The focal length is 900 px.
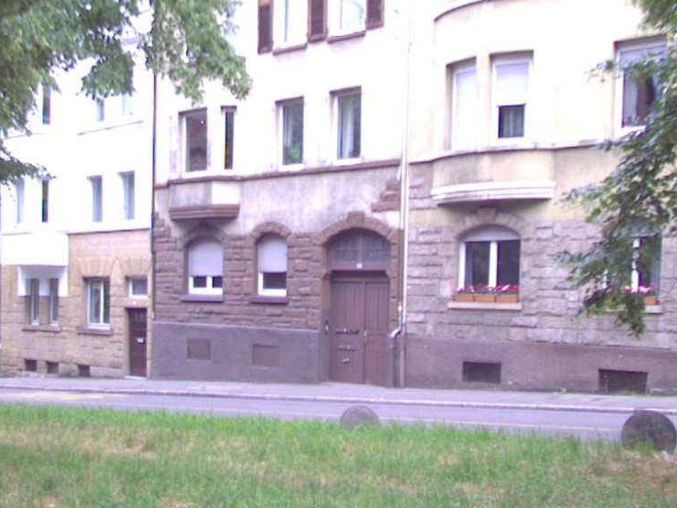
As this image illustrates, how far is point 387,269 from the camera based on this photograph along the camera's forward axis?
21.9m

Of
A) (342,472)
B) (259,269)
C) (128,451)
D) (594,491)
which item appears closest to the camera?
(594,491)

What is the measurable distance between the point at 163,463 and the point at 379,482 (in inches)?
92.1

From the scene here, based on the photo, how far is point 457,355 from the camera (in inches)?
796

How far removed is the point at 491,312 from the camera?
19800 millimetres

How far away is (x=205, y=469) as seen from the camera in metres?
7.89

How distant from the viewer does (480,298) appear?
20.1 m

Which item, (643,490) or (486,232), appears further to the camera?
(486,232)

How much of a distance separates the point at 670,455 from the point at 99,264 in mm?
22810

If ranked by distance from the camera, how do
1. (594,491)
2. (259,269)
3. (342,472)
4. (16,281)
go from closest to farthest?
(594,491) → (342,472) → (259,269) → (16,281)

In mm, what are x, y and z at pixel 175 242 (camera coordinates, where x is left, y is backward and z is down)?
(4818, -26182, -350)

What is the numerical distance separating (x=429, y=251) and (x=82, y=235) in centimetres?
1306

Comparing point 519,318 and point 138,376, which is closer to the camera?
point 519,318

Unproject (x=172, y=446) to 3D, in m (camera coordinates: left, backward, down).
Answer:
(1.78, -9.39, 1.99)

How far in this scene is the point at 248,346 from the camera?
2408 centimetres

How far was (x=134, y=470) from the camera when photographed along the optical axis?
26.3 ft

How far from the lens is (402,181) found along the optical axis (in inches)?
844

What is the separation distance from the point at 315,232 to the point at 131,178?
7822 millimetres

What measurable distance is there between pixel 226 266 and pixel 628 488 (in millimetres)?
19307

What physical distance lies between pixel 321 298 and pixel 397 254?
97.1 inches

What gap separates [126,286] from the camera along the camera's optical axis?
90.5 feet

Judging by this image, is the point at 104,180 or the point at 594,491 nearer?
the point at 594,491

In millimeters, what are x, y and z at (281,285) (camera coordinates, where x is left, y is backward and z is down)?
(1580, -24421, 835)
